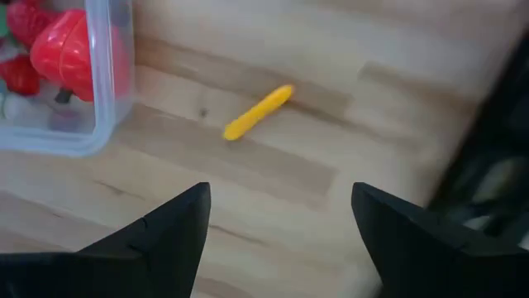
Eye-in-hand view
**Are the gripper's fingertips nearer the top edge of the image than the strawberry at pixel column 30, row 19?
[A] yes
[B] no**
B

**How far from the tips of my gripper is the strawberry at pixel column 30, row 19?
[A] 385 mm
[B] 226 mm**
B

